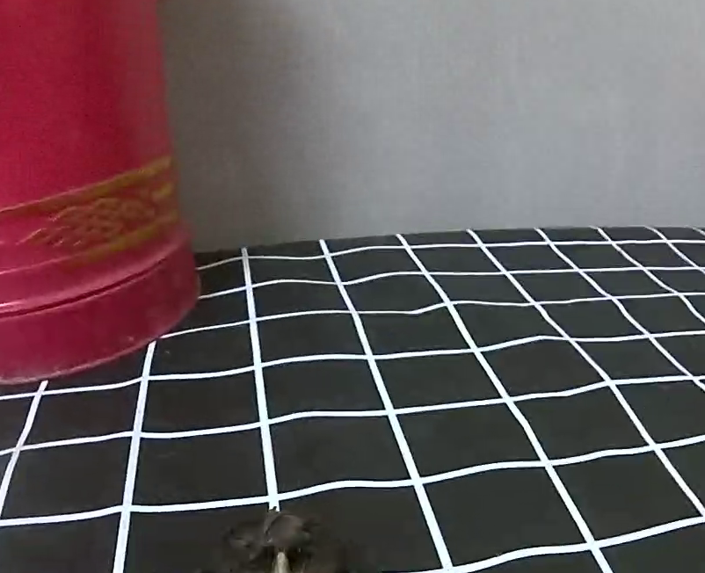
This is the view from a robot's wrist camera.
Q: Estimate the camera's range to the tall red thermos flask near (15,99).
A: 22.6 cm
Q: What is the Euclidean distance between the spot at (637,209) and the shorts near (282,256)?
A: can't see any shorts
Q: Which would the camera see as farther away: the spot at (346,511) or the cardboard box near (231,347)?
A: no cardboard box in view
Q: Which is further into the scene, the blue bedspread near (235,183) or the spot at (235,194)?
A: no blue bedspread visible
